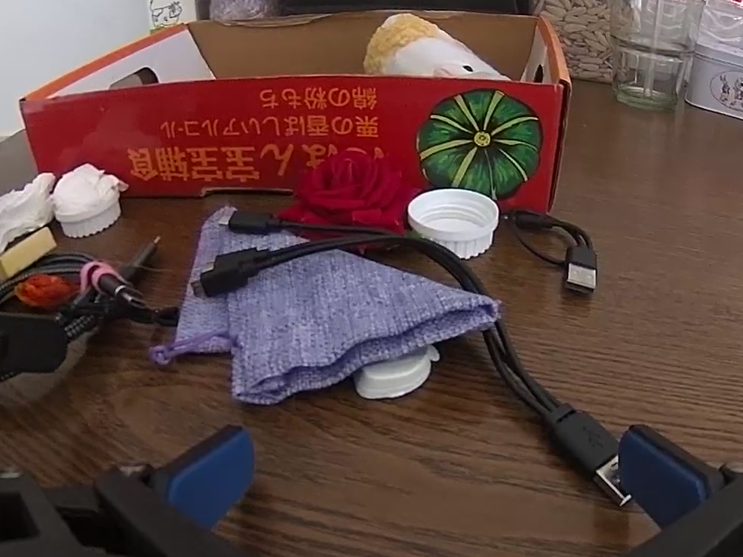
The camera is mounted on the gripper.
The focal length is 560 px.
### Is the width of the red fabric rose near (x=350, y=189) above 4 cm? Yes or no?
yes

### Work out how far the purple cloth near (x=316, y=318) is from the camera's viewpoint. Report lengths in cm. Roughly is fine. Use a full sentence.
The camera sees the purple cloth near (x=316, y=318) at a depth of 19 cm.

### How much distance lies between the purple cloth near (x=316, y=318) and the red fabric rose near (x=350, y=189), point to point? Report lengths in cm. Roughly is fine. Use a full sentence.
The vector from the purple cloth near (x=316, y=318) to the red fabric rose near (x=350, y=189) has a length of 7 cm.

